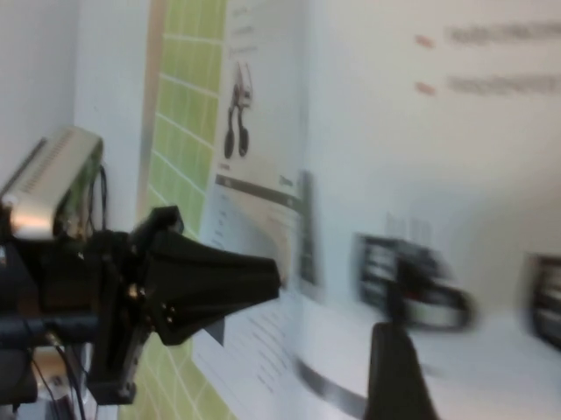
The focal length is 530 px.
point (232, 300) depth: 26.8 centimetres
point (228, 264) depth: 27.0 centimetres
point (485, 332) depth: 16.5 centimetres
